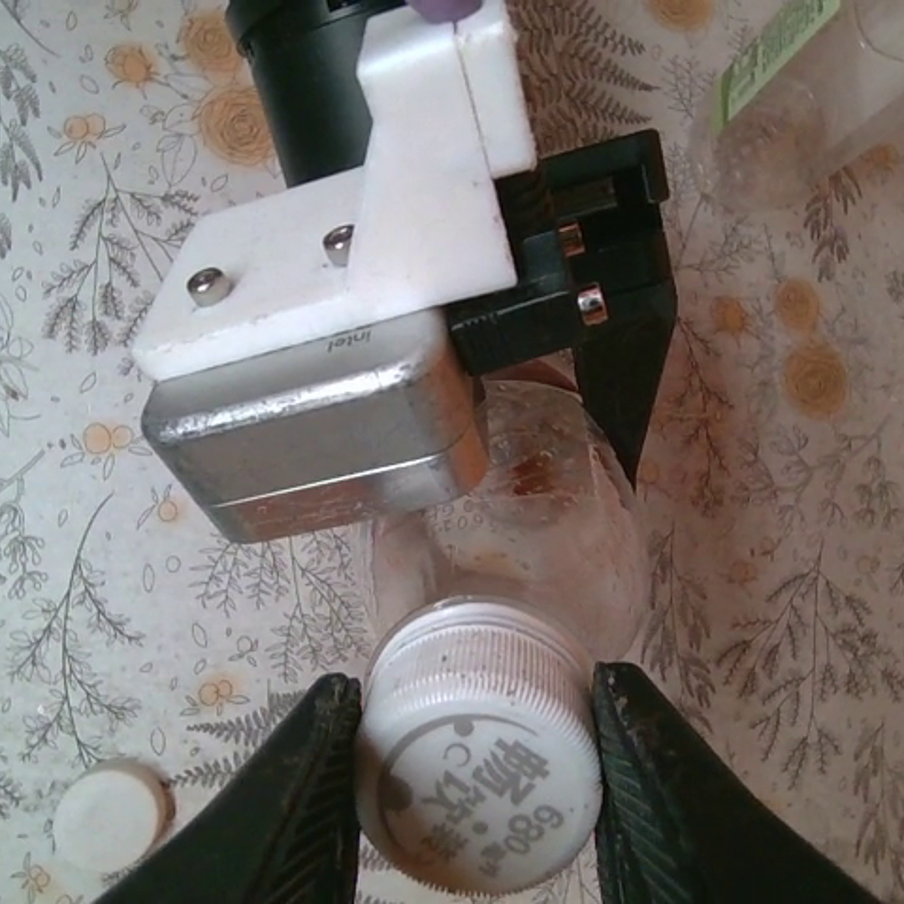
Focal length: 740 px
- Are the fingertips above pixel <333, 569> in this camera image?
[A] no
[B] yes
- A
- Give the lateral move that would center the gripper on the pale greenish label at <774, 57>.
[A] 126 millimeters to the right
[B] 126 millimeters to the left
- A
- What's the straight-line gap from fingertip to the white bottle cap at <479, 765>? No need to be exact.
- 10 millimeters.
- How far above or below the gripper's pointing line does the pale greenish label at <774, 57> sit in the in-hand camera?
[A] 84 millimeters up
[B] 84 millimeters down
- A
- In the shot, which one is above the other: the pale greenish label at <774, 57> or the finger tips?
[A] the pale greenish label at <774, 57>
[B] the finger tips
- A
